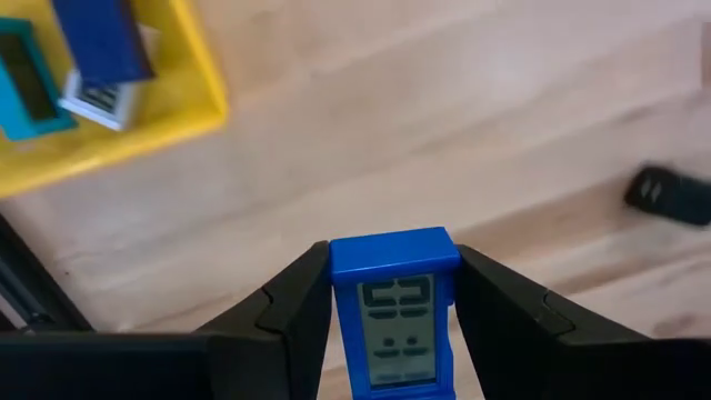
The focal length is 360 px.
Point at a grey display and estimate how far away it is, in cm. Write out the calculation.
Position in the image: (398, 299)
Opposite edges: (364, 336), (433, 327)
Apparent size = √((433 - 364)² + (336 - 327)²) = 70 px
Physical size ≈ 1.9 cm
Depth = focal length × physical size / apparent size = 360 × 1.9 / 70 = 9.8 cm
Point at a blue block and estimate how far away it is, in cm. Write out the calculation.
Position in the image: (97, 21)
Opposite edges: (71, 49), (136, 27)
Apparent size = √((136 - 71)² + (49 - 27)²) = 69 px
Physical size ≈ 3.4 cm
Depth = focal length × physical size / apparent size = 360 × 3.4 / 69 = 17.7 cm
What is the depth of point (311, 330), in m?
0.076
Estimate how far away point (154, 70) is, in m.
0.207
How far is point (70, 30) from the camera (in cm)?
17.9
